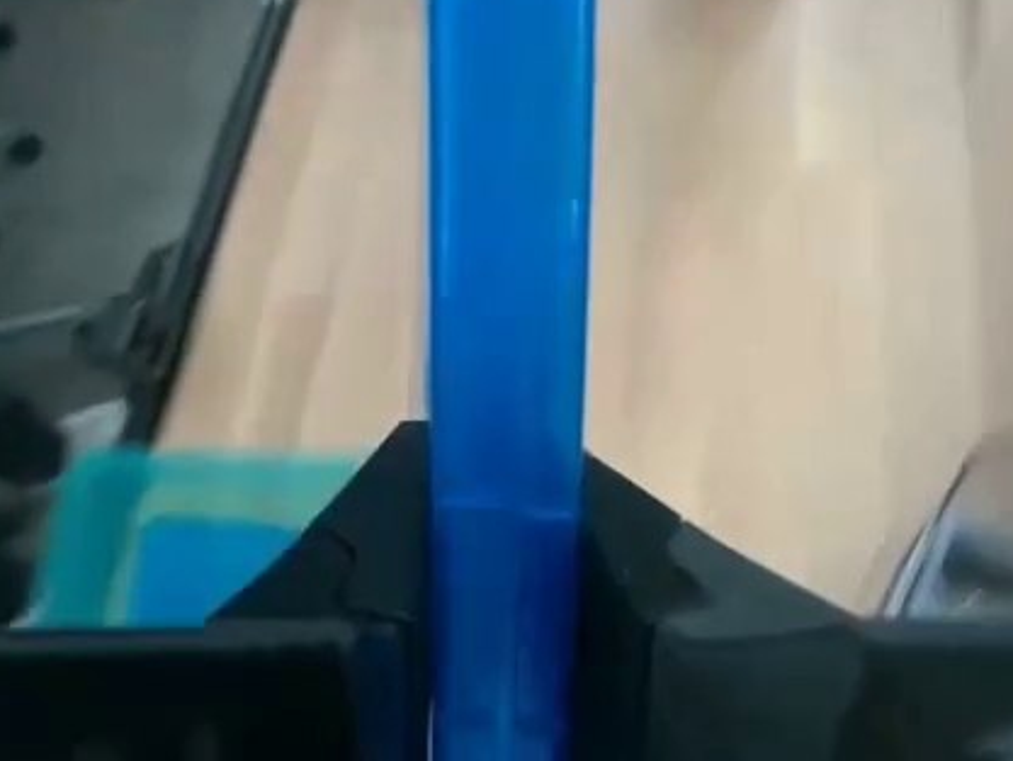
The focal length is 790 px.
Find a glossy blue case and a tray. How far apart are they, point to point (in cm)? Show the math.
Glossy blue case: pixel (508, 229), depth ≈ 6.9 cm
Tray: pixel (190, 526), depth ≈ 47.5 cm
Difference in the image plane ≈ 18.8 cm
Depth difference = 47.5 - 6.9 = 40.6 cm
Straight-line distance = sqrt(difference in the image plane^2 + depth difference^2) = sqrt(18.8^2 + 40.6^2) = 44.7 cm
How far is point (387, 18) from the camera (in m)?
0.610
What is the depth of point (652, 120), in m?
0.525
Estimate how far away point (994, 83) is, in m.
0.483
